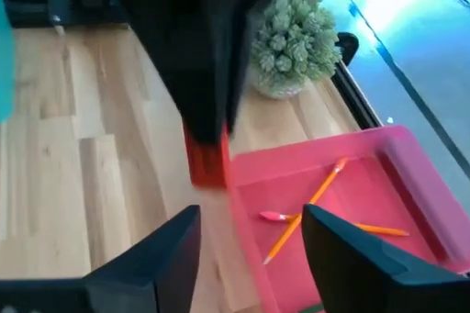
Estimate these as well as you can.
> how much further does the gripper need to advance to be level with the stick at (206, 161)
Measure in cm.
About 4.7 centimeters, forward only.
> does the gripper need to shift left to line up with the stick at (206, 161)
Yes
